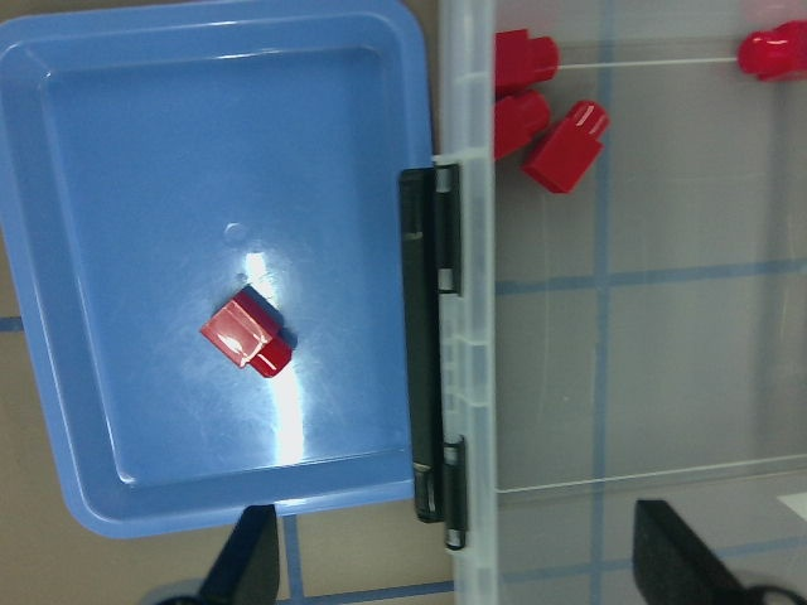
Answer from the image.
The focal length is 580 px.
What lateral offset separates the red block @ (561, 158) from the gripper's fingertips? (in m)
Should be 0.082 metres right.
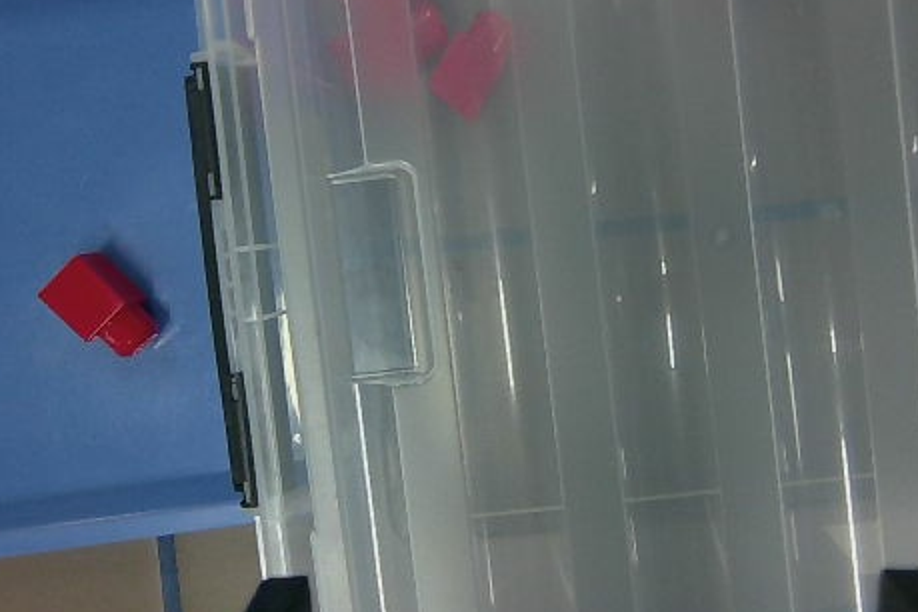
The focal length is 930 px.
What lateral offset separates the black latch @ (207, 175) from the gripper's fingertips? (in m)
Should be 0.128 metres left.
